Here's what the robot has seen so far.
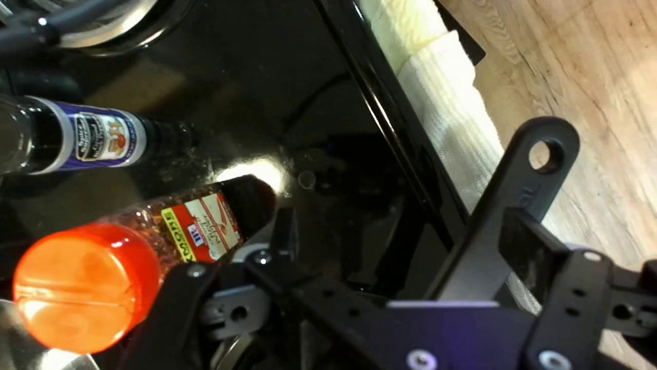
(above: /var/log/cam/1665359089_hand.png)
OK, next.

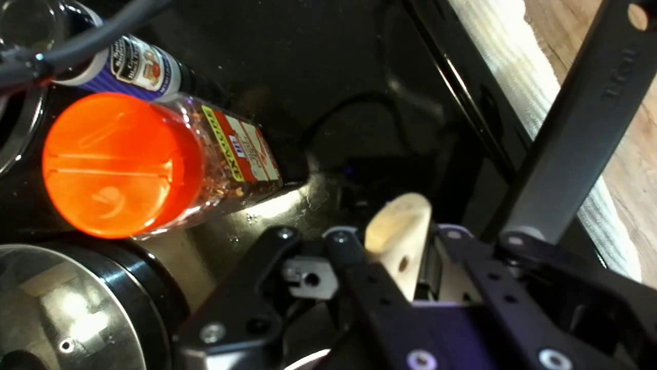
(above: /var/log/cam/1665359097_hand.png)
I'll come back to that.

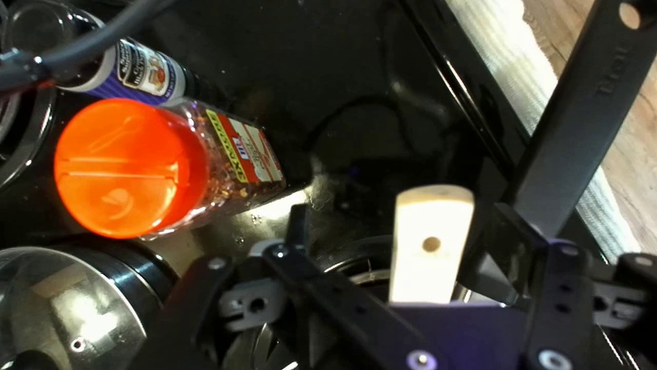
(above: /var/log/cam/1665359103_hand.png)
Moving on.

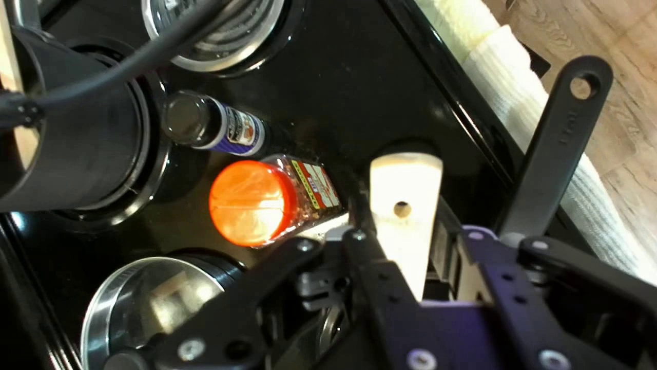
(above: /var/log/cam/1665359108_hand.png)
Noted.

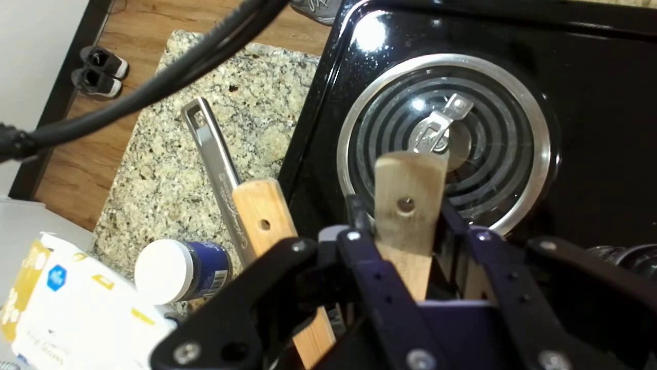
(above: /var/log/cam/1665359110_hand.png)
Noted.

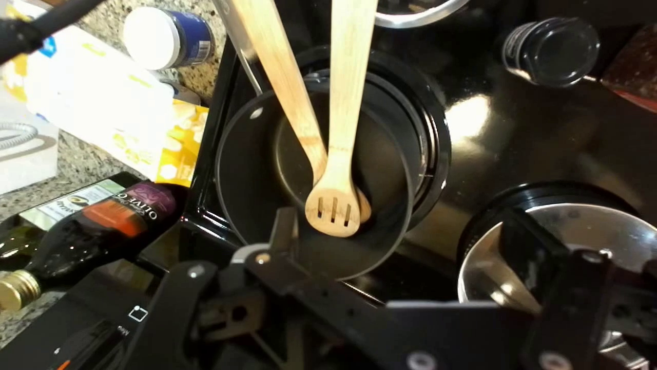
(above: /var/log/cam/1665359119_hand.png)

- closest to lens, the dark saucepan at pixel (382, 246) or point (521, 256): point (521, 256)
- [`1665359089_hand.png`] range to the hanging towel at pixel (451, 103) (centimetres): 35.3
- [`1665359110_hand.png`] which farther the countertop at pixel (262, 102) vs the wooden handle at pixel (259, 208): countertop
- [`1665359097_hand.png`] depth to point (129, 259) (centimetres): 31.6
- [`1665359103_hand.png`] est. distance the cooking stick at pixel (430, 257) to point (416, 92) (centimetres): 17.2
